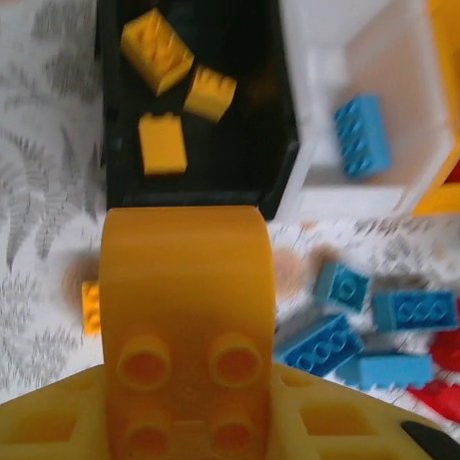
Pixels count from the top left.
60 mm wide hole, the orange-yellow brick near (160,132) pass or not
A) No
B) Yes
B
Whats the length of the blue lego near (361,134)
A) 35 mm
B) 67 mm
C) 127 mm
B
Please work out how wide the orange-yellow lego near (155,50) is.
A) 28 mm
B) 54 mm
B
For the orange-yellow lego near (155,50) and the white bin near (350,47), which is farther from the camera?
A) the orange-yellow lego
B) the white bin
B
